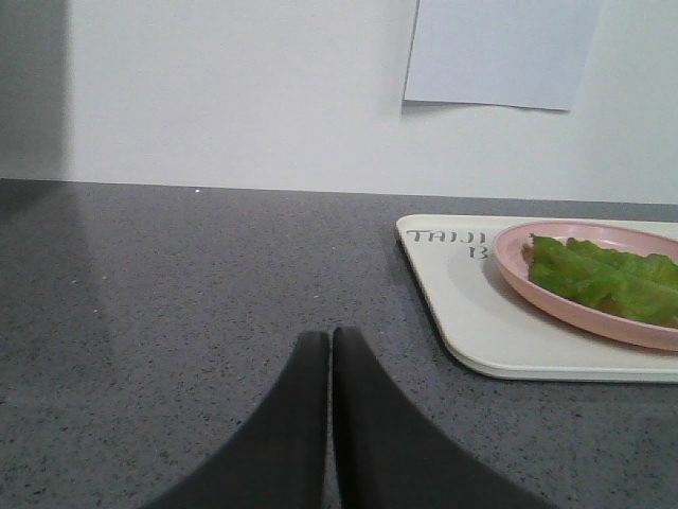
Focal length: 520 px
**In terms of distance to the camera, which is greater: the spot at pixel (268,297) or the spot at pixel (456,72)?**
the spot at pixel (456,72)

**How far is the spot at pixel (268,297) to the spot at pixel (190,145)? Round it. Spell it out.**
thirty-three centimetres

**Can you tell if the spot at pixel (553,89) is more than 92 centimetres away from the camera? Answer yes or no.**
no

**Which would the camera see as farther away: the spot at pixel (409,63) or the spot at pixel (471,273)?**
the spot at pixel (409,63)

